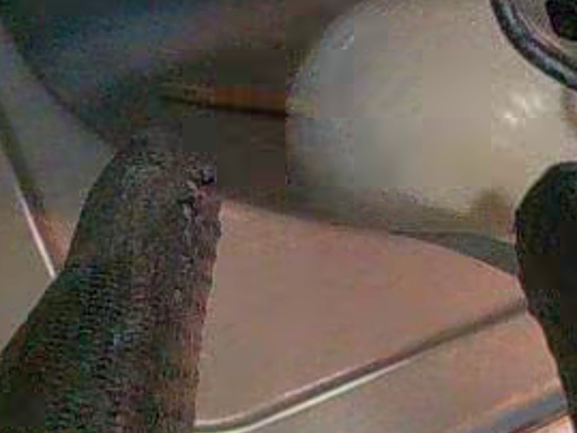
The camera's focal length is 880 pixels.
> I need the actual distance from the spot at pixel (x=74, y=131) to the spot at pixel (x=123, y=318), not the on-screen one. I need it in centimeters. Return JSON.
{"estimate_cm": 15.1}
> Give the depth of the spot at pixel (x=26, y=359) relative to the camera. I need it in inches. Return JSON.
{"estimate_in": 2.7}
